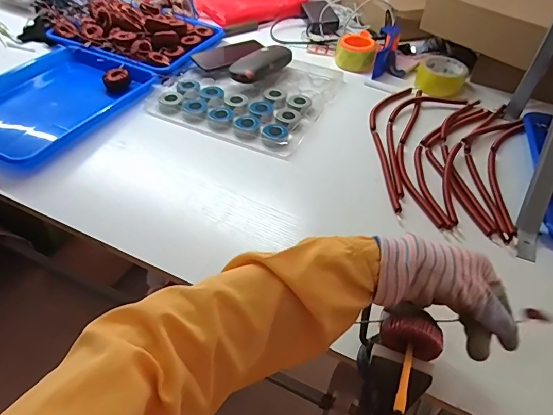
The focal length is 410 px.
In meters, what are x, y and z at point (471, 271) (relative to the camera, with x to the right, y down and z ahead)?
(0.164, 0.054, 0.345)

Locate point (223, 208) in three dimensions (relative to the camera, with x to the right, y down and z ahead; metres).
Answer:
(-0.076, 0.001, 0.591)

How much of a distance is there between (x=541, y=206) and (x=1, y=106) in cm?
90.3

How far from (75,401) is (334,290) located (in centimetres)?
18.5

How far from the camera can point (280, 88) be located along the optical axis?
806 millimetres

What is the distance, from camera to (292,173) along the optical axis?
64.3 centimetres

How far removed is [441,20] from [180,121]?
0.587 meters

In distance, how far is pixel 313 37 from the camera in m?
0.997

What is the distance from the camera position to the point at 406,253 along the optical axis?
13.13 inches

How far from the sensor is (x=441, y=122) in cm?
76.2

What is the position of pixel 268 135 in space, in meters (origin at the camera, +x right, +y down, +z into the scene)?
(-0.015, -0.123, 0.703)

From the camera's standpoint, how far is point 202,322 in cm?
29.1

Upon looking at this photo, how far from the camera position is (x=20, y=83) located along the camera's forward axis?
802 millimetres

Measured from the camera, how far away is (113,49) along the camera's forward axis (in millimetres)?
820

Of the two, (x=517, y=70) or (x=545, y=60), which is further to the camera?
(x=517, y=70)

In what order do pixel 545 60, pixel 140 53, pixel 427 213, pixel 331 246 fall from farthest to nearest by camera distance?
pixel 140 53 → pixel 545 60 → pixel 427 213 → pixel 331 246

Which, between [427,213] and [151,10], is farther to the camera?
[151,10]

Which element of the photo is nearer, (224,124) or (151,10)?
(224,124)

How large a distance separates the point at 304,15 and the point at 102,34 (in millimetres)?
501

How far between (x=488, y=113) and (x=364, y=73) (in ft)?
0.873

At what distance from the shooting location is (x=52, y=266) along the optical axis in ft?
4.179

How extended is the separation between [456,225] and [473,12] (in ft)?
1.669

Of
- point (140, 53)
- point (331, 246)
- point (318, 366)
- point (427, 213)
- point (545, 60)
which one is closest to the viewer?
point (331, 246)
